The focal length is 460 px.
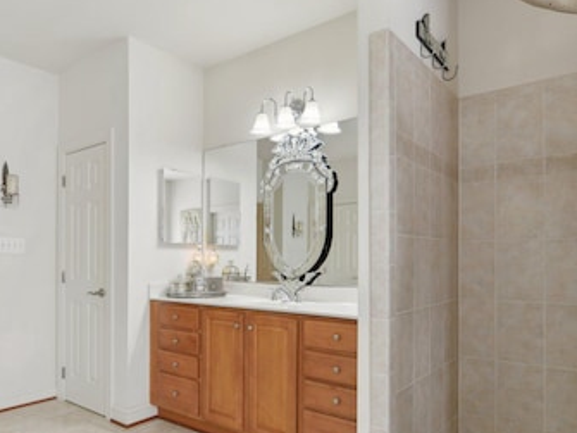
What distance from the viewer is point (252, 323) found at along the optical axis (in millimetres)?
2672

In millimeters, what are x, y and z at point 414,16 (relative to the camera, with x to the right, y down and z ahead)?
(509, -838, 2178)

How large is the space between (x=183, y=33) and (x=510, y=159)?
7.18 feet

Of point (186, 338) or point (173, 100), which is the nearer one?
point (186, 338)

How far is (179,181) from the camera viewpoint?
3.50 metres

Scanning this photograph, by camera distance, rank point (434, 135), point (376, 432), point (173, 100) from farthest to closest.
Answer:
point (173, 100) → point (434, 135) → point (376, 432)

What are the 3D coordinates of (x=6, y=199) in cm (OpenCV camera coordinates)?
(-218, -13, 328)

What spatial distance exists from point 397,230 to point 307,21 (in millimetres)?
1891

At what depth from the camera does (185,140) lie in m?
3.61

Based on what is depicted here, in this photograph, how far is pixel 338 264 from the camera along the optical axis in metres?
2.95

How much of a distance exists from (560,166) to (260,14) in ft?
6.22

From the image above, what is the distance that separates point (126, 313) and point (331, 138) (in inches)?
70.7

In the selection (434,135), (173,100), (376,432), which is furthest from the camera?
(173,100)

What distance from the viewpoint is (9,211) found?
3332 millimetres

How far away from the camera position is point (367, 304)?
1827 mm

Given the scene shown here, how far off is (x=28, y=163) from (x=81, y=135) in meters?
0.50

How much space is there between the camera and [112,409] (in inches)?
119

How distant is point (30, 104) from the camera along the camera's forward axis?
11.7 ft

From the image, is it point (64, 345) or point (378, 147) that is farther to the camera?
point (64, 345)

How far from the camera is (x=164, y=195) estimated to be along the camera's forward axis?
3380 mm

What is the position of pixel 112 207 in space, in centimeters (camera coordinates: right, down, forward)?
(-128, -6, 319)

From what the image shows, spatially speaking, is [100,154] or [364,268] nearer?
[364,268]

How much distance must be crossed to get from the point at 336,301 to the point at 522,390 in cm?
106
